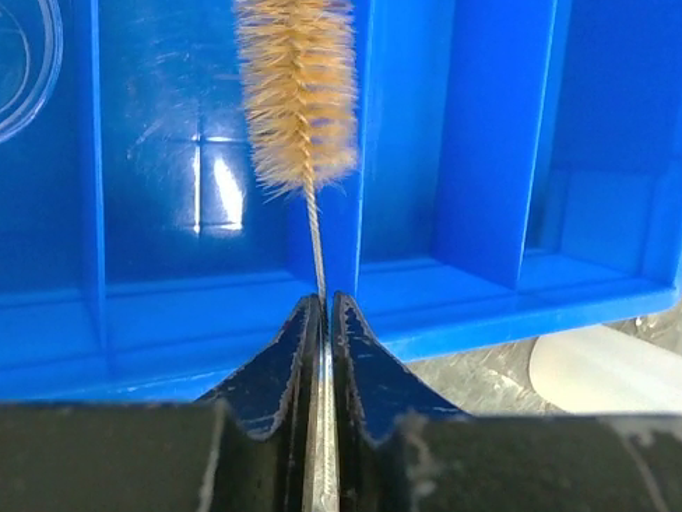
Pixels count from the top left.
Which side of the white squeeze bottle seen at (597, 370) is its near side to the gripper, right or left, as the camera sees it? left
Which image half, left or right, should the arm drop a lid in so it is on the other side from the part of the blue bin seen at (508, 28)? left
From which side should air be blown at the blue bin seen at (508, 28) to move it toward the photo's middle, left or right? right
